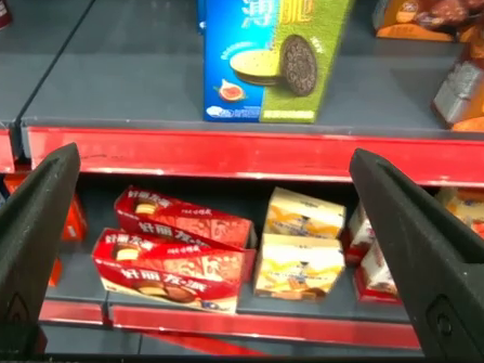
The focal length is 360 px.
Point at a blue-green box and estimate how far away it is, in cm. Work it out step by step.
Pixel: (274, 43)
Edges: (204, 48), (338, 48)
Size in the image = 338 - 204 = 134 px
True size ≈ 9.8 cm
Distance from the camera = focal length · true size / size in the image = 360 · 9.8 / 134 = 26.3 cm
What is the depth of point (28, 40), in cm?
42.5
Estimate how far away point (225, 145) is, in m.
0.304
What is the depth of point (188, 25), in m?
0.442
